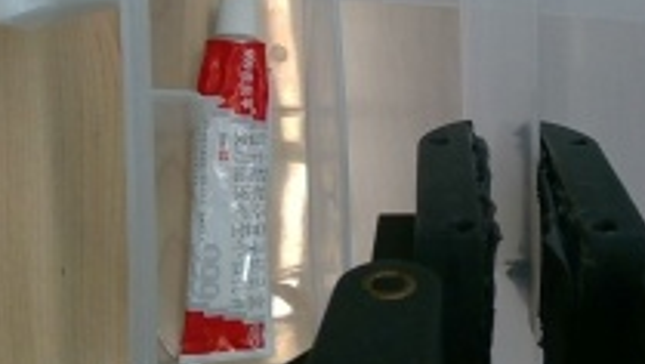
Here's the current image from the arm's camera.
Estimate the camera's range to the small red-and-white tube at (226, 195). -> approx. 9.9 inches
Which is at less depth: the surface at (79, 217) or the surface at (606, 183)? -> the surface at (606, 183)
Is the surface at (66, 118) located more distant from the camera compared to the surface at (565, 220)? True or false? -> true
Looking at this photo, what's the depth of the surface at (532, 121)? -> approx. 4.6 inches
